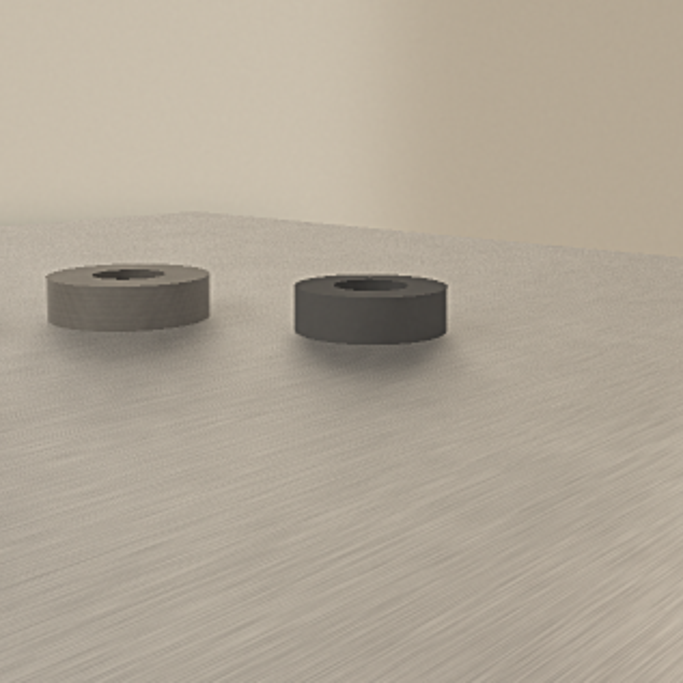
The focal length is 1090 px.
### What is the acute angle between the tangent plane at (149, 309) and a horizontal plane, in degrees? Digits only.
90

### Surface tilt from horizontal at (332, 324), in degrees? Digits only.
90

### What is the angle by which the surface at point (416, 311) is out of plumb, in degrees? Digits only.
0

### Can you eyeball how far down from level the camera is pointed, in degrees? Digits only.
12

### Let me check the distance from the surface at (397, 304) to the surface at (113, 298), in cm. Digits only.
11.9

